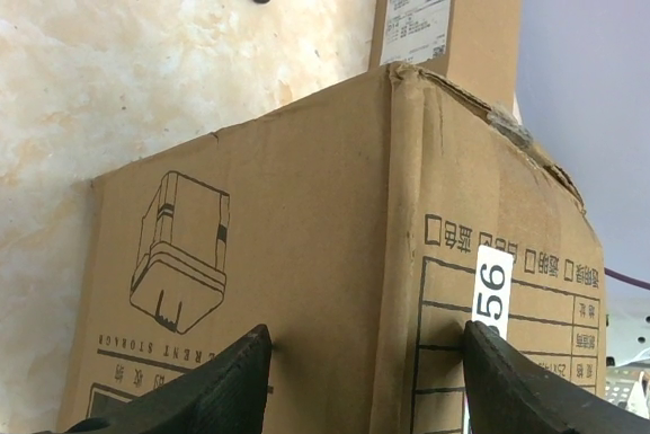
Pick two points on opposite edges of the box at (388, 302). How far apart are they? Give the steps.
True size ~ 25.9 cm
Edges: (81, 302), (603, 302)
Size in the image = 603 - 81 = 522 px
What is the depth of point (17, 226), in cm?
26.2
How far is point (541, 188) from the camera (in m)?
0.185
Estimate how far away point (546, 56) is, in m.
0.710
